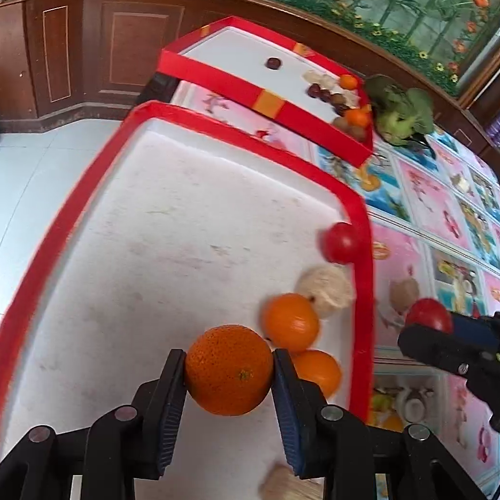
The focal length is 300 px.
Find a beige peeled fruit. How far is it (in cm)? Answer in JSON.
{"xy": [327, 286], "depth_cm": 18.1}
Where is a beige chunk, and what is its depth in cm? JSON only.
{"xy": [291, 496], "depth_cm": 12.3}
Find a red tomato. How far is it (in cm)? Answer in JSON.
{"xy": [341, 243], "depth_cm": 20.8}
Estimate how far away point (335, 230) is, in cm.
21.0
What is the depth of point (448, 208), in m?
0.349
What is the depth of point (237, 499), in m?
0.135
